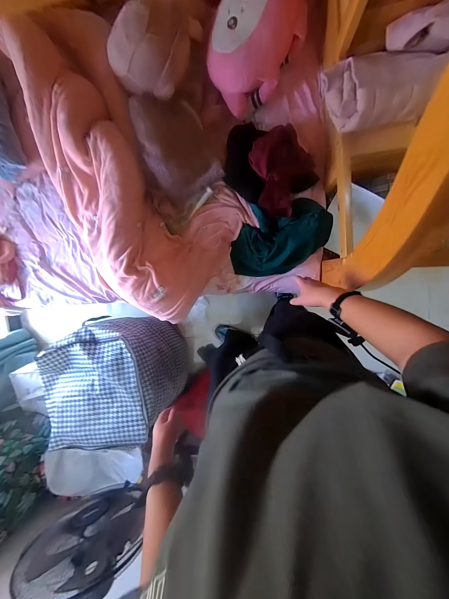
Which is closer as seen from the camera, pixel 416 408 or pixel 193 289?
pixel 416 408

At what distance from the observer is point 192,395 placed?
137.7 cm

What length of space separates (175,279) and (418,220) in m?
0.801

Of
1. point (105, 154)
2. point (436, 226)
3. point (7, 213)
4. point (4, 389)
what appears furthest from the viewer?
point (4, 389)

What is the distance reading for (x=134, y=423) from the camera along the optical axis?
1.015 meters

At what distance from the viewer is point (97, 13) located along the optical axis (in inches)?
38.14

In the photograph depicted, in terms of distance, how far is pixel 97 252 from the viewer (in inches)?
38.02

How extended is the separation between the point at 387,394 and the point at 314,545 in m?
0.137

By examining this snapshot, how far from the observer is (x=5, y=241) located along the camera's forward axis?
118.6cm

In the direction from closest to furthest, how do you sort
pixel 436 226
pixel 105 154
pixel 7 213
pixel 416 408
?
pixel 416 408 → pixel 436 226 → pixel 105 154 → pixel 7 213

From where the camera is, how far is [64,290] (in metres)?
1.191

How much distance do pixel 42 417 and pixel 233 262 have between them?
57.51 inches

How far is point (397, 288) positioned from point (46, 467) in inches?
89.94

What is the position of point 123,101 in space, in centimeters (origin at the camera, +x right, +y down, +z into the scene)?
(-39.4, -77.4, 90.3)

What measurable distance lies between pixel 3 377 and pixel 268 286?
1660 millimetres

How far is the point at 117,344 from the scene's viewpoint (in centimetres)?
102.5

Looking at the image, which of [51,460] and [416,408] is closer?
[416,408]

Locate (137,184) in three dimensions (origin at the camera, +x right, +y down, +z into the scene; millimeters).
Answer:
(-373, -495, 992)

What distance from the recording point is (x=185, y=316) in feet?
3.659

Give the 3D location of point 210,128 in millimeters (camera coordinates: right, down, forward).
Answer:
(-60, -716, 966)

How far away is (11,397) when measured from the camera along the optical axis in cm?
137.4

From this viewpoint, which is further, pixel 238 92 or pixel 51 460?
pixel 51 460

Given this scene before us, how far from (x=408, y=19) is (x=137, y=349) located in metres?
1.393
